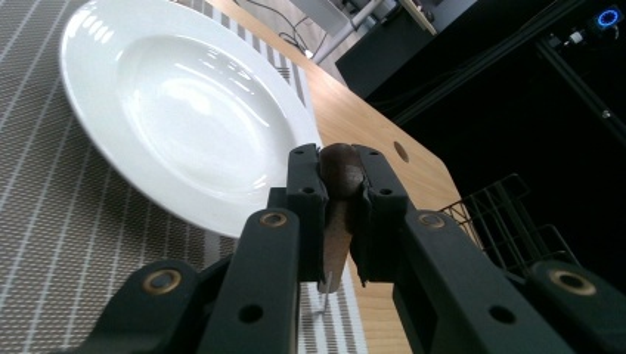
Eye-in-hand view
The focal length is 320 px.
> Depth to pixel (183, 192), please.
18.4 cm.
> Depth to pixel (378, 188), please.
8.6 cm.
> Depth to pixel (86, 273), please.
15.5 cm.
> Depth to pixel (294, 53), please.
48.6 cm.
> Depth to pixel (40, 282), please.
14.2 cm.
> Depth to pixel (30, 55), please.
19.1 cm.
